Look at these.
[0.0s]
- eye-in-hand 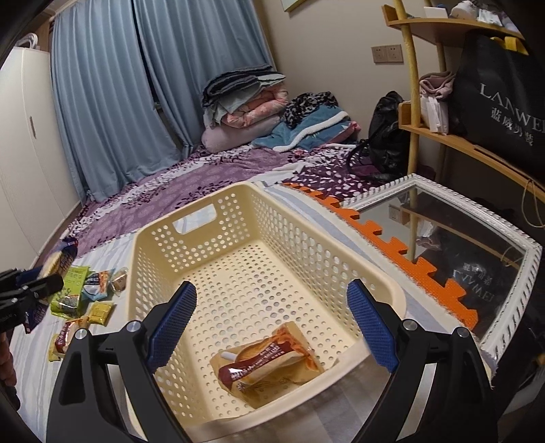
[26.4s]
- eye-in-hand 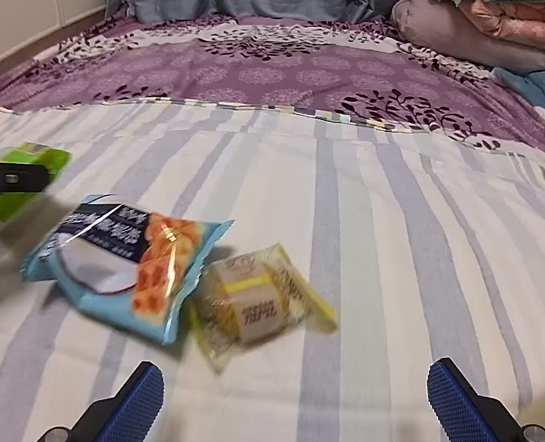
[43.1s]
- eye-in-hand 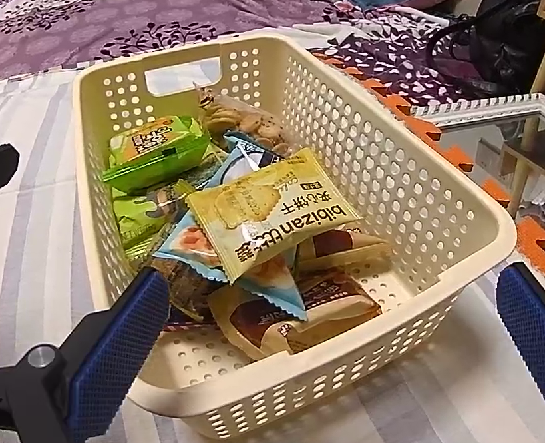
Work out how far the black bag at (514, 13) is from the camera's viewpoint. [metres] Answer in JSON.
{"answer_m": 0.595}
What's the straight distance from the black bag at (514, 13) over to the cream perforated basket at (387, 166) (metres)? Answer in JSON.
{"answer_m": 0.613}
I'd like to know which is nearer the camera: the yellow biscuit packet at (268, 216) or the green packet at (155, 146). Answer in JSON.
{"answer": "yellow biscuit packet"}
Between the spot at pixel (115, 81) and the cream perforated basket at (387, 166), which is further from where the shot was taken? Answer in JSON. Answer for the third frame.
{"answer": "spot at pixel (115, 81)"}
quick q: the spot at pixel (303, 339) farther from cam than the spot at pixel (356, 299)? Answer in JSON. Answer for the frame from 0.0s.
{"answer": true}
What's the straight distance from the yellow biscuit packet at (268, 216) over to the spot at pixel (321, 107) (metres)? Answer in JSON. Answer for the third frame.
{"answer_m": 0.147}
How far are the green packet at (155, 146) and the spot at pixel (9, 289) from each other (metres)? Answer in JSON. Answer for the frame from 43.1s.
{"answer_m": 0.167}
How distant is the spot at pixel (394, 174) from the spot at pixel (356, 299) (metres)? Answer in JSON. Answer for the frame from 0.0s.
{"answer_m": 0.668}
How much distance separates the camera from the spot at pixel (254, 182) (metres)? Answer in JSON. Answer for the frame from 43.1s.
{"answer_m": 0.211}
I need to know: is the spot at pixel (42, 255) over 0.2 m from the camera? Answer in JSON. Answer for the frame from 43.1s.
{"answer": true}
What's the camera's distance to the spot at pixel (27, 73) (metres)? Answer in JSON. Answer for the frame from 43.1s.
{"answer_m": 0.699}
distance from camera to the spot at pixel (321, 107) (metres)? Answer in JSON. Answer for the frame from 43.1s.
{"answer_m": 0.310}
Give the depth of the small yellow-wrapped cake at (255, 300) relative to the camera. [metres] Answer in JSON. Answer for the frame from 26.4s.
{"answer_m": 0.150}
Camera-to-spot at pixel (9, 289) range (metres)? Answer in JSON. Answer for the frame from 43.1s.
{"answer_m": 0.269}
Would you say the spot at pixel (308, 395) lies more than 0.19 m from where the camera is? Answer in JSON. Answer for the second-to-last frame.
{"answer": false}
